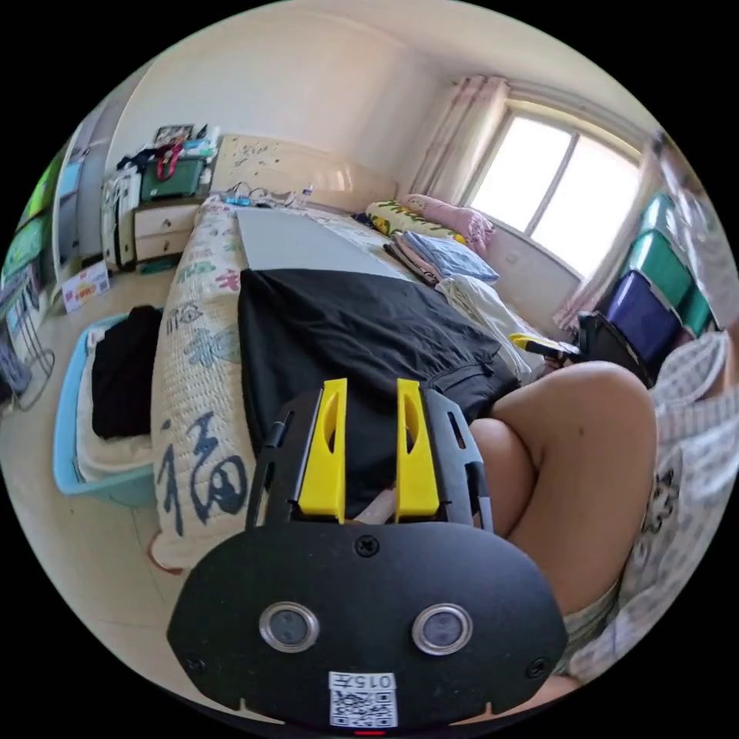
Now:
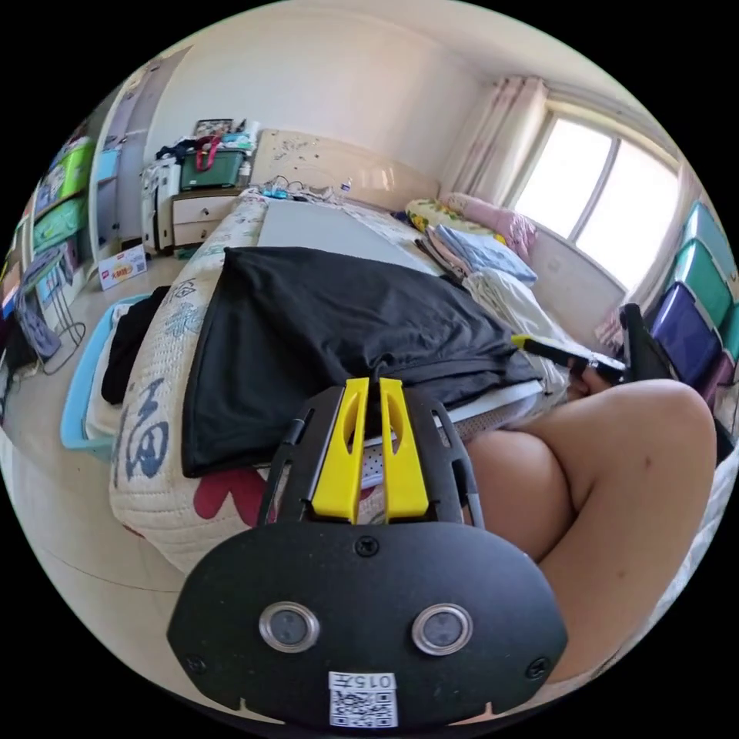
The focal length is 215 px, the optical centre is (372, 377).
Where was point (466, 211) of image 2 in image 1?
[426, 212]
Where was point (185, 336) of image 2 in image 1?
[218, 366]
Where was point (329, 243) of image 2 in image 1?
[314, 257]
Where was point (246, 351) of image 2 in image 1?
[297, 376]
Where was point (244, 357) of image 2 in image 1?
[298, 382]
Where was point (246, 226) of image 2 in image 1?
[223, 239]
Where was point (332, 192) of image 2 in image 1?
[294, 197]
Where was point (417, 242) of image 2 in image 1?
[385, 248]
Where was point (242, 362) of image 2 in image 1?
[298, 388]
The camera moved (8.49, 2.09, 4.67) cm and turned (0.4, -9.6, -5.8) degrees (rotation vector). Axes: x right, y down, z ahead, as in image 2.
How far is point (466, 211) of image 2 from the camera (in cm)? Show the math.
In image 1: (426, 212)
Lens distortion: too large to triangulate
Depth ≈ 147.4 cm
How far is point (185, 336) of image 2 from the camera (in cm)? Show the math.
In image 1: (218, 366)
Lens distortion: too large to triangulate
Depth ≈ 19.9 cm
